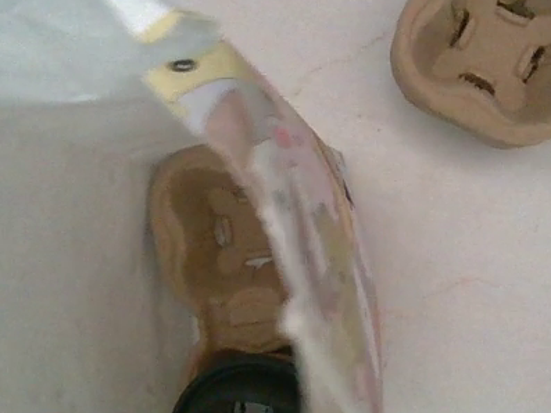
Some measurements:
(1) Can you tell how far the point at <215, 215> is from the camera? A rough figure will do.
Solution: 14 in
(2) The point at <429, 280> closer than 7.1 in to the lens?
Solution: no
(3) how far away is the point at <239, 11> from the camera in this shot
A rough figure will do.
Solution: 15 in
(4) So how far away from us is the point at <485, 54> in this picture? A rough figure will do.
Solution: 12 in
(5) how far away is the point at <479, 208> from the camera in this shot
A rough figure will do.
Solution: 13 in
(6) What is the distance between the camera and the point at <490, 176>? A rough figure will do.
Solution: 13 in
